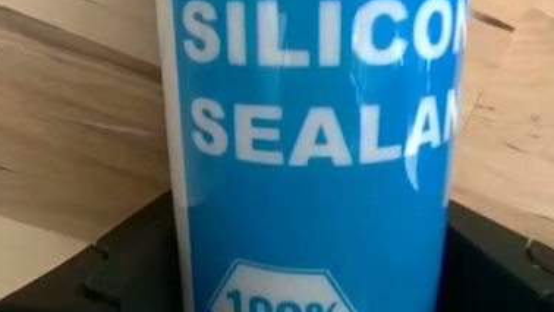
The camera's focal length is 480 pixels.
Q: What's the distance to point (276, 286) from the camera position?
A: 2.7in
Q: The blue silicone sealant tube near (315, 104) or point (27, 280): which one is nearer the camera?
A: the blue silicone sealant tube near (315, 104)
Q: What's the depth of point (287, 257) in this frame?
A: 2.6in
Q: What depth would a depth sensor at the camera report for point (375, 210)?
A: 2.5in
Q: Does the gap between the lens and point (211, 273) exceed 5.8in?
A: no
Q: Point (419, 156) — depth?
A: 2.6in
